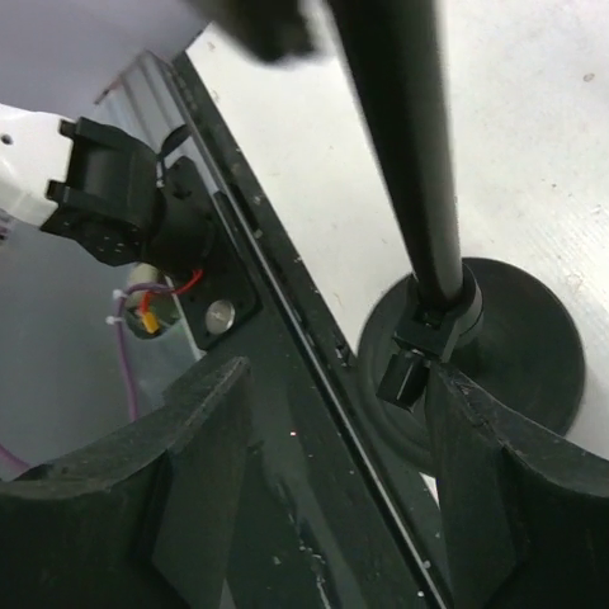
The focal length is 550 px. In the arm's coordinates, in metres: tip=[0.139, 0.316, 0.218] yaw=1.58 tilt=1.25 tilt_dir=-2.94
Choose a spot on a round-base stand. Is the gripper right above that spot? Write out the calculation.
Round-base stand: at (522, 360)
Spot straight below the gripper: (525, 436)
Error right in the picture ≈ 0.020 m
Error up in the picture ≈ 0.027 m
Picture right, in the arm's axes = (cos(yaw), sin(yaw)) = (cos(1.58), sin(1.58)) = (-0.009, 1.000)
Picture up, in the arm's axes = (-sin(yaw), cos(yaw)) = (-1.000, -0.009)
Move = error right * picture right + error up * picture up = 0.020 * (-0.009, 1.000) + 0.027 * (-1.000, -0.009) = (-0.027, 0.020) m
New position = tip + move = (0.139, 0.316) + (-0.027, 0.020) = (0.112, 0.336) m
Length of the move = sqrt((-0.027)^2 + 0.020^2) = 0.034 m
Lined up (within 0.02 m)? 0.034 >= 0.02, so no
